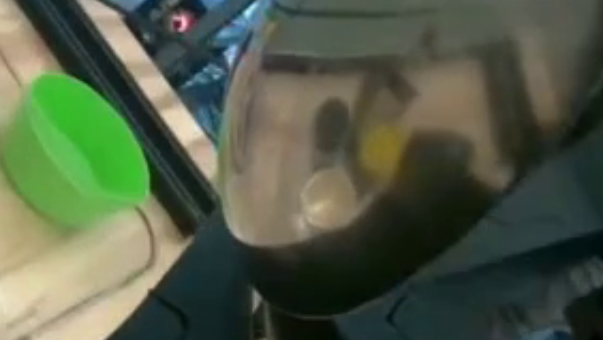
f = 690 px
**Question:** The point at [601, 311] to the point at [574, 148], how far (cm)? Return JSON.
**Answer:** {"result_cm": 5}

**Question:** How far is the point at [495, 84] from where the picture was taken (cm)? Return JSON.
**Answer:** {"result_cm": 7}

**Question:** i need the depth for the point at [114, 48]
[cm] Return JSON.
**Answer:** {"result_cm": 71}

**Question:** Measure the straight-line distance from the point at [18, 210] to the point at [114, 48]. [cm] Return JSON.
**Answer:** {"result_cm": 30}

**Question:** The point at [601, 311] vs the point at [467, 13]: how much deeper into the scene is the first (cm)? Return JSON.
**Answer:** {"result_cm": 11}

